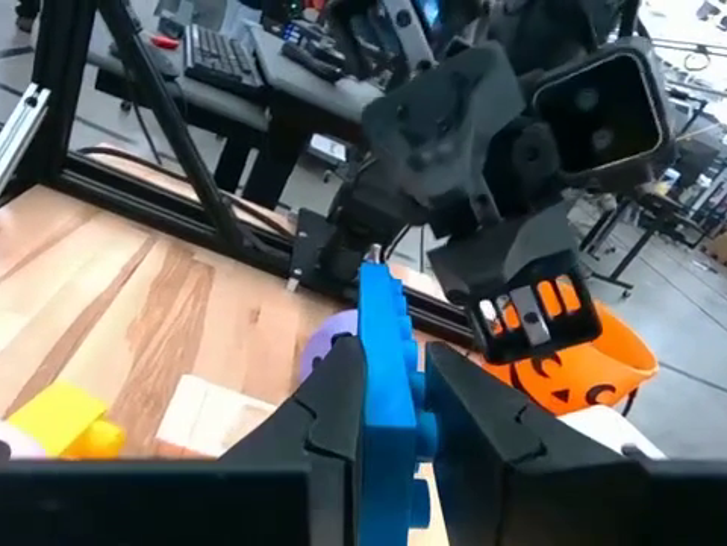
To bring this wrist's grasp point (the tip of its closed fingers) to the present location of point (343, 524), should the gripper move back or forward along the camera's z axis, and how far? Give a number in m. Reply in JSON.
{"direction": "back", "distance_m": 0.049}

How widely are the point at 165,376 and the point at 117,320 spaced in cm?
7.4

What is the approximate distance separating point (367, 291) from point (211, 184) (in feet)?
1.505

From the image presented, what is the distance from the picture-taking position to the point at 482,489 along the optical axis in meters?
0.069

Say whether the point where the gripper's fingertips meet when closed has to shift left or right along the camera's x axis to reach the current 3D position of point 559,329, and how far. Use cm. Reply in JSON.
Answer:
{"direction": "right", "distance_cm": 8.6}

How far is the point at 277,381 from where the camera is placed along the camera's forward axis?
1.507ft

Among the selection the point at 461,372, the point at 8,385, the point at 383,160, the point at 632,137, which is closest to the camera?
the point at 461,372

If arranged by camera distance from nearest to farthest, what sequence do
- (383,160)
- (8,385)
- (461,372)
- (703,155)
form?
(461,372)
(383,160)
(8,385)
(703,155)

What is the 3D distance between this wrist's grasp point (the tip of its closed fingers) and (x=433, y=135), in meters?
0.108

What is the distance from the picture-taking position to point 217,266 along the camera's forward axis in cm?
57.0

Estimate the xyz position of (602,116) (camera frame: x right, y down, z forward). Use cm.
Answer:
(10.0, -6.6, 21.0)

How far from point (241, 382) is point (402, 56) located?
322mm

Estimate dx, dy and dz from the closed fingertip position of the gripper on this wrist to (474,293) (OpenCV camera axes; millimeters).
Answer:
(41, -10, 108)

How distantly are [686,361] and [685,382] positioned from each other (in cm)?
31.3

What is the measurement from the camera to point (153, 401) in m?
0.375

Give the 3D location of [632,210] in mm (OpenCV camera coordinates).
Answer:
(2640, -619, 4919)

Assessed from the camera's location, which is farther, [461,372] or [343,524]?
[461,372]

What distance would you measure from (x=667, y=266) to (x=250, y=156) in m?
5.487

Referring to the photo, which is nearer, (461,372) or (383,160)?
(461,372)

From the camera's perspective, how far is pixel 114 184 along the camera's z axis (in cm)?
58.7

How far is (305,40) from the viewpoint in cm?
118.1

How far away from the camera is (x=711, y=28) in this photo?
4473 millimetres

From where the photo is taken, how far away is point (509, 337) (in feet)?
0.806

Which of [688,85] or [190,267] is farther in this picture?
[688,85]

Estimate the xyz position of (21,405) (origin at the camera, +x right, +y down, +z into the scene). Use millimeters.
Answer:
(-229, 89, 321)

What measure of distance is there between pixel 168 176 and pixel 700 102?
17.940 ft

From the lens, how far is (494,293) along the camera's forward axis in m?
0.229
